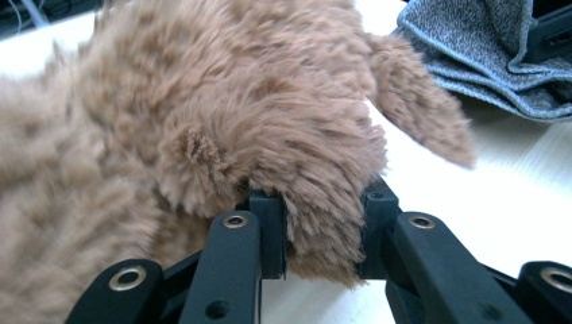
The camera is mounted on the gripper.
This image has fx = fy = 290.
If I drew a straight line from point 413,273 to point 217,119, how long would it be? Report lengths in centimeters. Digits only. 6.7
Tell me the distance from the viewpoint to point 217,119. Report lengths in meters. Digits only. 0.090
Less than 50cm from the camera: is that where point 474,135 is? Yes.
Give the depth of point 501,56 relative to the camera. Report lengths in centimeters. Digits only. 23.1
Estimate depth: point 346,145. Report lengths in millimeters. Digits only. 87
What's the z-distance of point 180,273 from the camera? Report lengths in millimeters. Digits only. 67
